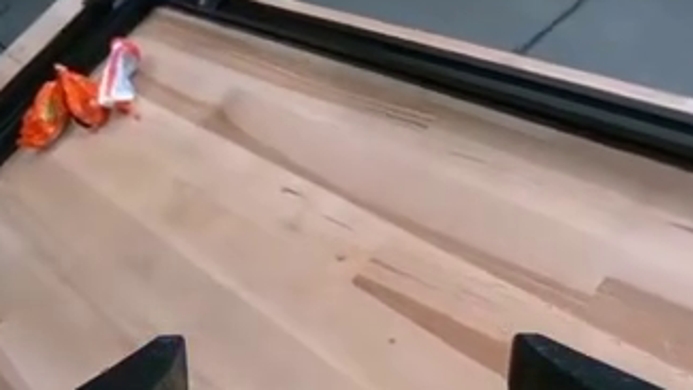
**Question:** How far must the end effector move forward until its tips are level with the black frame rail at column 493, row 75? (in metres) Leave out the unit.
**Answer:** 0.339

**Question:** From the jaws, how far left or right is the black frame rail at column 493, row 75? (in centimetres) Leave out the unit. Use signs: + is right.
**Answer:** 11.2

